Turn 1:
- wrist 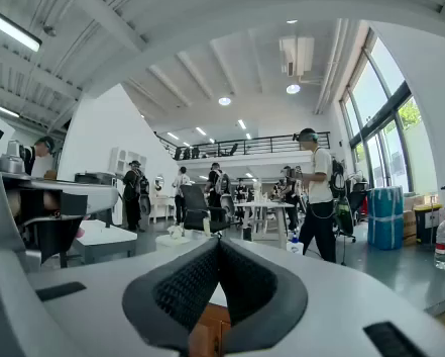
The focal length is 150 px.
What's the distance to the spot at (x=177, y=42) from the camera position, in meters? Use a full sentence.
The scene depth at the spot at (x=177, y=42) is 1.19 meters.

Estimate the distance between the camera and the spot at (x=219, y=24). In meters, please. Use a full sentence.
Along the camera's viewing axis, the spot at (x=219, y=24) is 1.01 meters out.

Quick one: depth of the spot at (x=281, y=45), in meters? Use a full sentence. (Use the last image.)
As far as I can tell, the spot at (x=281, y=45) is 3.23 meters from the camera.

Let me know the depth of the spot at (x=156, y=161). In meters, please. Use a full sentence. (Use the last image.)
The spot at (x=156, y=161) sits 4.85 meters from the camera.

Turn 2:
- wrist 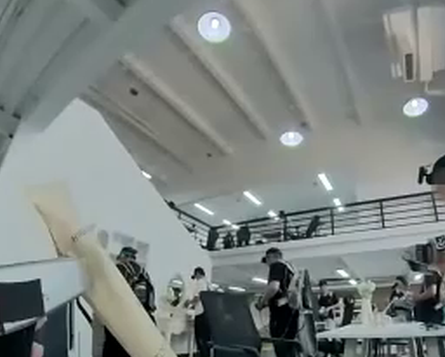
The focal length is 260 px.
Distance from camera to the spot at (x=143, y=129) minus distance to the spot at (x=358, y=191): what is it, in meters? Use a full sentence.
Along the depth axis, the spot at (x=143, y=129) lies beyond the spot at (x=358, y=191) by 1.44 meters.

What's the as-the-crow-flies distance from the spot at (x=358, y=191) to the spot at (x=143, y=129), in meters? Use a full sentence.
The distance separating the spot at (x=358, y=191) and the spot at (x=143, y=129) is roughly 5.56 meters.

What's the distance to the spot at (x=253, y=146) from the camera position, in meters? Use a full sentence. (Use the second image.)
The photo places the spot at (x=253, y=146) at a depth of 7.60 meters.

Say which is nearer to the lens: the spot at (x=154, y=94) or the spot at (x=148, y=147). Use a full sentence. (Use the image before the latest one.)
Comparing the spot at (x=154, y=94) and the spot at (x=148, y=147), the smaller distance from the camera belongs to the spot at (x=148, y=147).

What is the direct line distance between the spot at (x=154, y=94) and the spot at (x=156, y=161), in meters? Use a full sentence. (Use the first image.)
The estimated distance from the spot at (x=156, y=161) to the spot at (x=154, y=94) is 3.77 meters.

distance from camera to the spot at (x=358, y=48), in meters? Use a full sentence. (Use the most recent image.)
The spot at (x=358, y=48) has a depth from the camera of 4.56 meters.

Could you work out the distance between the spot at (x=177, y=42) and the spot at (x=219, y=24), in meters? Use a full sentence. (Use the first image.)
As the crow flies, the spot at (x=177, y=42) to the spot at (x=219, y=24) is 0.48 meters.

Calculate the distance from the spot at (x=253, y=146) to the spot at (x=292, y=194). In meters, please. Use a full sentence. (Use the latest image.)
Measured point to point, the spot at (x=253, y=146) and the spot at (x=292, y=194) are 1.77 meters apart.

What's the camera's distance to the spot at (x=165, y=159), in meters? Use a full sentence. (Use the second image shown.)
Along the camera's viewing axis, the spot at (x=165, y=159) is 8.21 meters out.

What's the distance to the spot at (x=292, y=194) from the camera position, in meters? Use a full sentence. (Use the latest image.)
From the lens, the spot at (x=292, y=194) is about 6.98 meters away.

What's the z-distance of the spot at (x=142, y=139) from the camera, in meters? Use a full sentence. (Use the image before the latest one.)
The spot at (x=142, y=139) lies at roughly 4.22 meters from the camera.

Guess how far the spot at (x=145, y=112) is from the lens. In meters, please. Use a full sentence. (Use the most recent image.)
The range from the camera to the spot at (x=145, y=112) is 6.77 meters.

